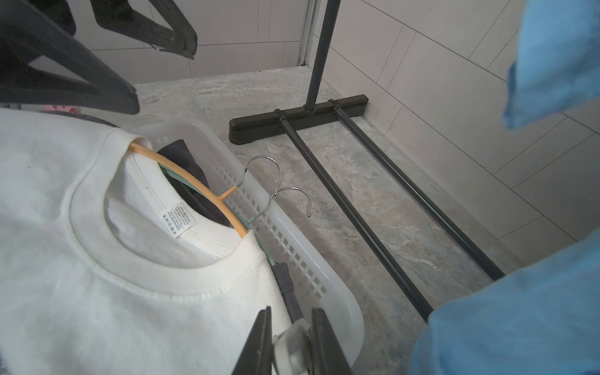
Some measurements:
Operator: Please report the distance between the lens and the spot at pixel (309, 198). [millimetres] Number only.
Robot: 395
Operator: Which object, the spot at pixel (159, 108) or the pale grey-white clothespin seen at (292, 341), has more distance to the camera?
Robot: spot at pixel (159, 108)
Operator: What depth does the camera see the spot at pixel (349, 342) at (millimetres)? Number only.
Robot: 181
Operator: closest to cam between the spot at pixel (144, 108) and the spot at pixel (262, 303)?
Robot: spot at pixel (262, 303)
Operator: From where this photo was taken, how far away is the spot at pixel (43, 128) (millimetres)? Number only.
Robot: 190
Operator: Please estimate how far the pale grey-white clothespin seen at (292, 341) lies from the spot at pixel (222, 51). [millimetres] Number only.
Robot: 729
